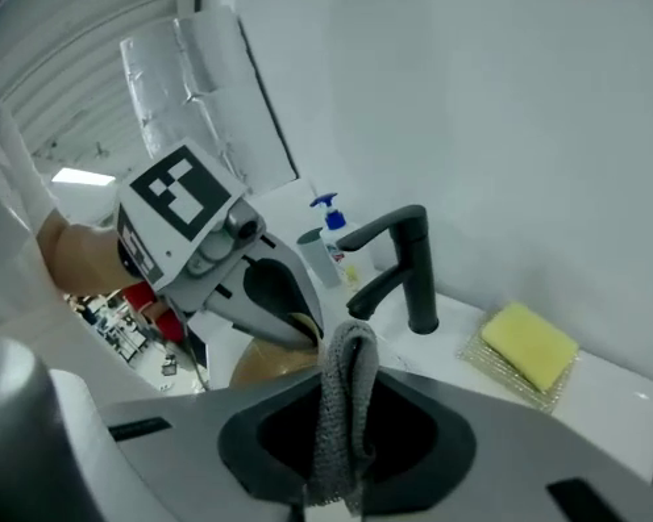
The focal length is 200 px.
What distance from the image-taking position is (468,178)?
0.190 m

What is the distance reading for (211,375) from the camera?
333mm

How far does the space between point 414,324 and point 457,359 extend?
0.252ft

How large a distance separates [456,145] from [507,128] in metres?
0.063

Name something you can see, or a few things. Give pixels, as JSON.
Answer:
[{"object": "grey cloth", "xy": [344, 399]}]

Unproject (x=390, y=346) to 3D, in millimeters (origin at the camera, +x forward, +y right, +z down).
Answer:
(268, 92, 127)

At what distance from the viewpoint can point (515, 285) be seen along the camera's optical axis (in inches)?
7.31

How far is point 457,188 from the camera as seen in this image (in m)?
0.209

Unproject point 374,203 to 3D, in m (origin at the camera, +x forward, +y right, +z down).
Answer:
(0.370, 0.092, -0.114)

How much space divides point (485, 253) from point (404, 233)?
0.434 feet

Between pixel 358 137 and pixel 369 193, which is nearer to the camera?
pixel 358 137

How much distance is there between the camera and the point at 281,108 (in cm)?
47.7

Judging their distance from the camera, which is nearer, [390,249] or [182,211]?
[182,211]

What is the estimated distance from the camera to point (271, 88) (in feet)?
1.511

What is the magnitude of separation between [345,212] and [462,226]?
0.297 metres

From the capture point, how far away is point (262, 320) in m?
0.157

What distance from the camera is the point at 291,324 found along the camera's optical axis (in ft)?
0.561

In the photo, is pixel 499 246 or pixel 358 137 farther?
pixel 358 137
